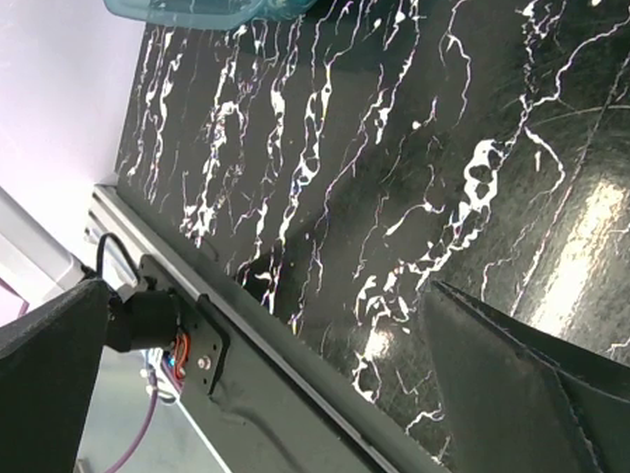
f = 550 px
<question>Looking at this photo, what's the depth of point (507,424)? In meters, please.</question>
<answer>around 0.101 meters</answer>
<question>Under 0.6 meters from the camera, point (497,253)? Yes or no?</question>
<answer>yes</answer>
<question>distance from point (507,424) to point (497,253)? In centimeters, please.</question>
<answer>around 25.1 centimeters</answer>
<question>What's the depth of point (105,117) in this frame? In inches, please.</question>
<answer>around 30.2 inches</answer>
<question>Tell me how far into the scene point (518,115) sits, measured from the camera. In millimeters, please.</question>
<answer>around 332 millimeters</answer>
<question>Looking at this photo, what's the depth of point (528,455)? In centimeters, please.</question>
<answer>around 9.4 centimeters</answer>
